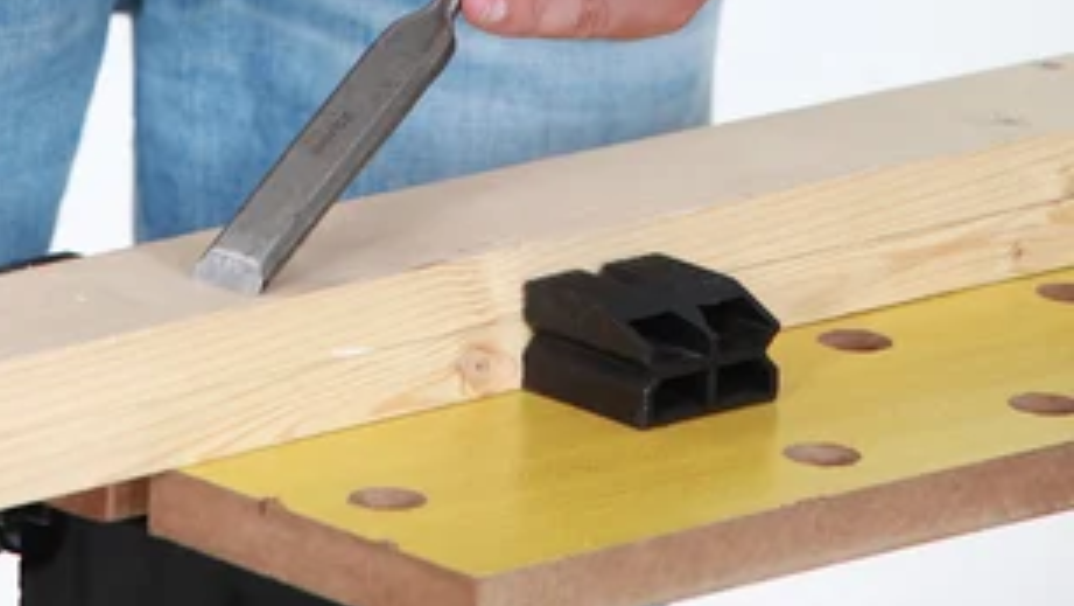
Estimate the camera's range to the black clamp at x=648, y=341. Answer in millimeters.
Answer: 1466 mm
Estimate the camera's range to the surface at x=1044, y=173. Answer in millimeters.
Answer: 1631 mm
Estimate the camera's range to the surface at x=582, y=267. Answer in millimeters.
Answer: 1535 mm
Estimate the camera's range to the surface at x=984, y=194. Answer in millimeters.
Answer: 1612 mm
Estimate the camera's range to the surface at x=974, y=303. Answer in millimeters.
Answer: 1591 mm
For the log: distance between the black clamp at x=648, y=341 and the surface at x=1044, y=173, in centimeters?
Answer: 21.3 cm
